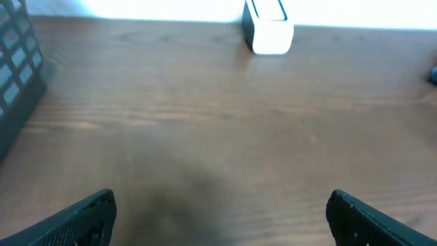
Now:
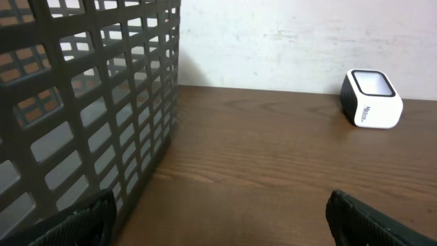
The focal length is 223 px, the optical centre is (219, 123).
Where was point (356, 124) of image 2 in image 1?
[255, 52]
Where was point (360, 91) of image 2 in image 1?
[257, 17]
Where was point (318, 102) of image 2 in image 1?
[222, 31]
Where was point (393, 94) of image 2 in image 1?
[285, 18]
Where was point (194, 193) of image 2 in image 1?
[78, 143]
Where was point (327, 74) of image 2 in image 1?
[229, 0]
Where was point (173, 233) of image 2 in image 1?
[52, 189]
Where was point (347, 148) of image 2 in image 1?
[245, 76]
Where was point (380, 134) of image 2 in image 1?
[275, 60]
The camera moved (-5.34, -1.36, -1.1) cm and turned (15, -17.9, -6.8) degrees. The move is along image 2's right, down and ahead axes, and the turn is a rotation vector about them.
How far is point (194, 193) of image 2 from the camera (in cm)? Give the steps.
Match in image 1: (78, 143)
Lens distortion: small
Without the rotation = (78, 143) rotated by (-15, 17.9, 6.8) degrees = (153, 186)
Shift in x = 153 − 194 = -41 px
Pixels from centre = 153 − 219 = -66 px
Depth = (focal length × move right − pixels from centre × move ahead) ÷ shift = (223 × (-5.34) − (-66) × (-1.1)) ÷ (-41) = (-1190.82 − 72.6) ÷ (-41) = -1263.42 ÷ (-41) = 30.8 cm
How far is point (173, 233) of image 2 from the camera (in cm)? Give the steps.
Match in image 1: (52, 189)
Lens distortion: small
Without the rotation = (52, 189) rotated by (-15, 17.9, 6.8) degrees = (123, 226)
Shift in x = 123 − 173 = -50 px
Pixels from centre = 123 − 219 = -96 px
Depth = (focal length × move right − pixels from centre × move ahead) ÷ shift = (223 × (-5.34) − (-96) × (-1.1)) ÷ (-50) = (-1190.82 − 105.6) ÷ (-50) = -1296.42 ÷ (-50) = 25.9 cm
